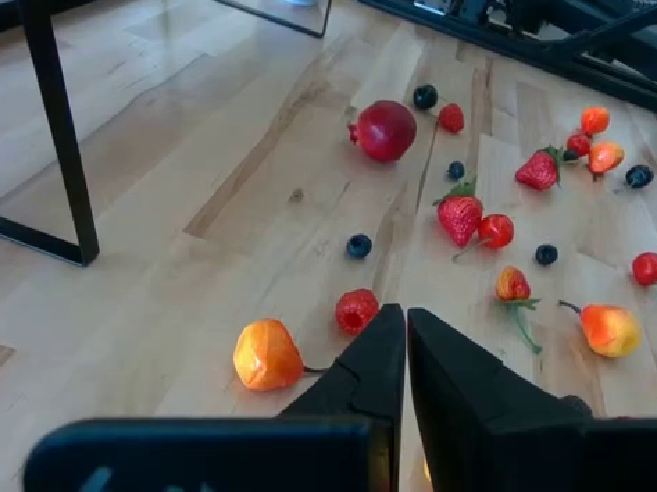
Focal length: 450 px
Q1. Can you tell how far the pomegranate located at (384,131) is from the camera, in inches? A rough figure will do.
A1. 14 inches

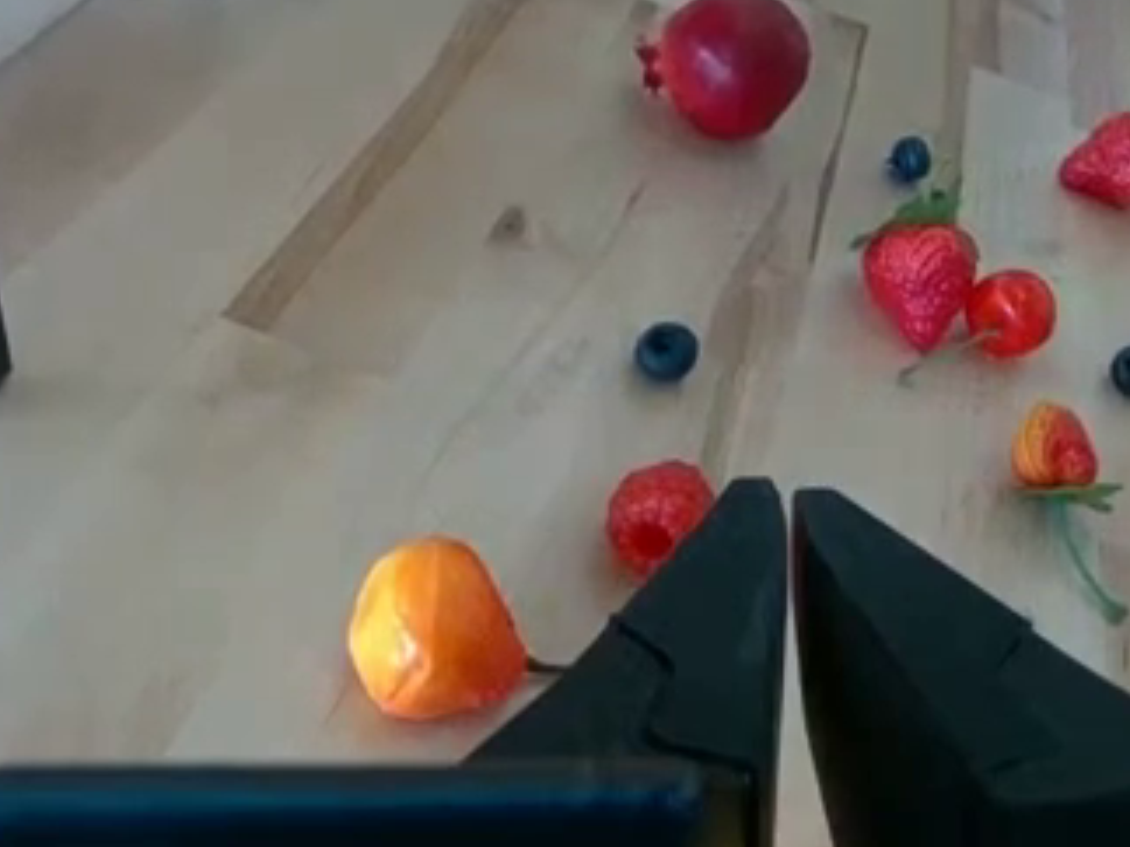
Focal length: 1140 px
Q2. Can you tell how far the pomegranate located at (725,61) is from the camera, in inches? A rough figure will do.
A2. 14 inches

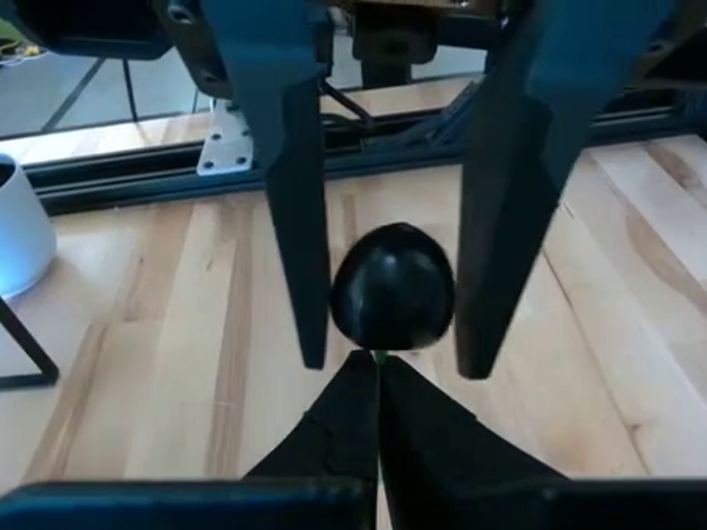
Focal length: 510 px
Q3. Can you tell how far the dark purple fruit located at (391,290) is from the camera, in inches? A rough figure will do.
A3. 4 inches

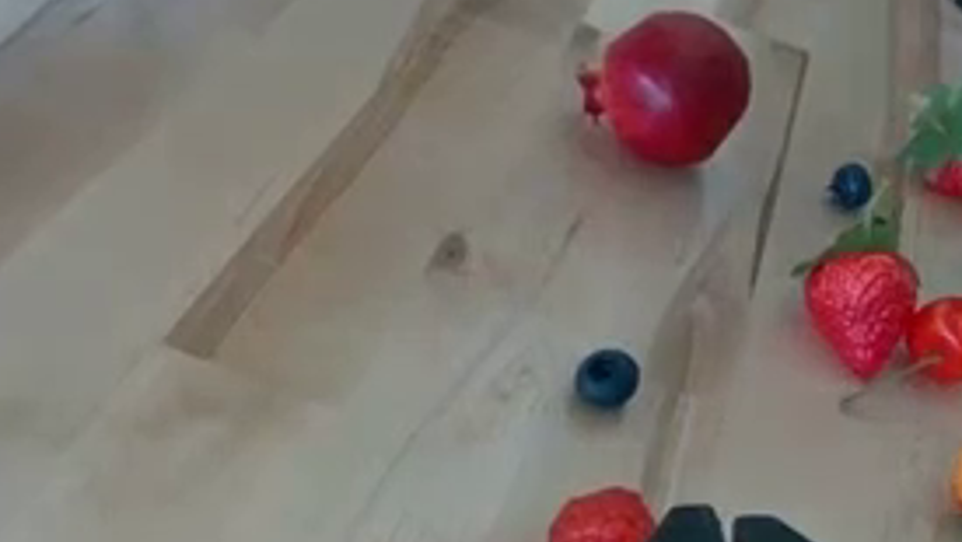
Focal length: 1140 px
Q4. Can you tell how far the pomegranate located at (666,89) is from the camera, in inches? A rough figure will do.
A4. 14 inches

